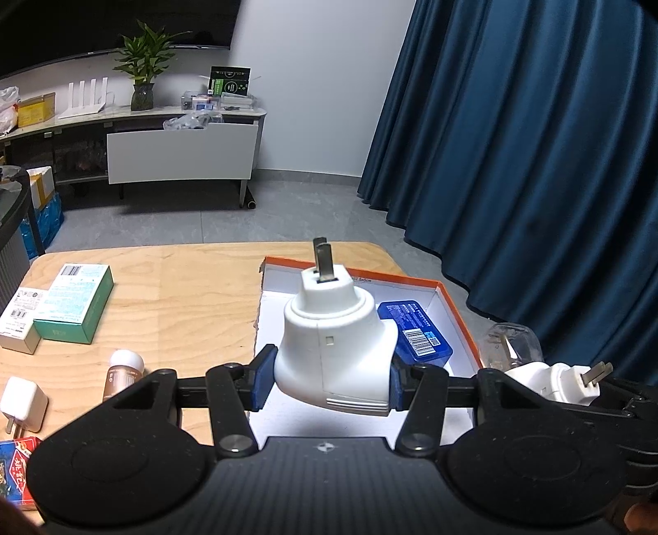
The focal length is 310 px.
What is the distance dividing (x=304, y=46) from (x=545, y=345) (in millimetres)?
1736

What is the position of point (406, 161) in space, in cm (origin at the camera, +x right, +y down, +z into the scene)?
(40.3, -61.4, 143.5)

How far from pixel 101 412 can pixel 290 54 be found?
5.514 feet

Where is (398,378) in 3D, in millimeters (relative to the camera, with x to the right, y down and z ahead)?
(27, 36, 110)

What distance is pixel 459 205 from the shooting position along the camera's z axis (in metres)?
1.222

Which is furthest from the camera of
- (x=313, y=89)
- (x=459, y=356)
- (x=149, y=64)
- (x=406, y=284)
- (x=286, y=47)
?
(x=313, y=89)

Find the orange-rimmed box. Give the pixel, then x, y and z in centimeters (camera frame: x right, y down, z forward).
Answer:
(439, 306), at (14.6, 3.1, 37.9)

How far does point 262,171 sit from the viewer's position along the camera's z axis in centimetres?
166.2

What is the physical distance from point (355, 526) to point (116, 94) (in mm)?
1693

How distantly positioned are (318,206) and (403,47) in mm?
1032

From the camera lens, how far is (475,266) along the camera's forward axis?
3.819 ft

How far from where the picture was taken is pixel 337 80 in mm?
1400

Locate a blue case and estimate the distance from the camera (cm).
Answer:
(415, 333), 31.6 cm

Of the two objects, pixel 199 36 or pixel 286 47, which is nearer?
pixel 199 36

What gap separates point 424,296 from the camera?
39.2 cm

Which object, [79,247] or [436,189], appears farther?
[436,189]

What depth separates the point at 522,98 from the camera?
0.817 meters

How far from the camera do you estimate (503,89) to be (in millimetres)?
891

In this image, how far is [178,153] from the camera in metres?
0.992

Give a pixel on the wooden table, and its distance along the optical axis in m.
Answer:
(184, 296), 0.330 m
